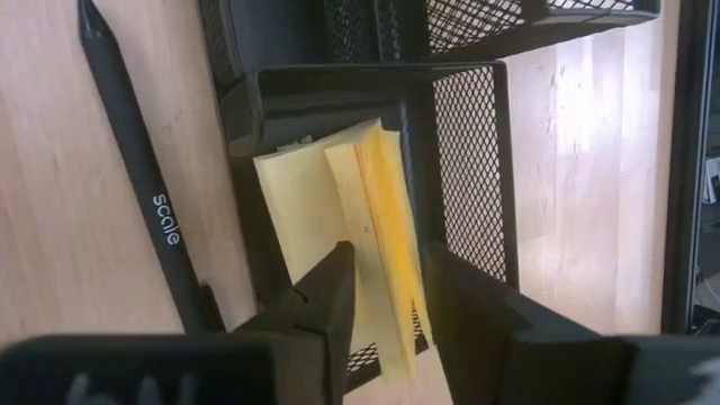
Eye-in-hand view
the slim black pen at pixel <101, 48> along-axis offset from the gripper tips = 2.7 cm
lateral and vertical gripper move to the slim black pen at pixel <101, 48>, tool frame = left by 9.2 cm, then up by 6.1 cm
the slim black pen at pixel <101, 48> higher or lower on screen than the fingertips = higher
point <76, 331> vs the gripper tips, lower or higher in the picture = lower
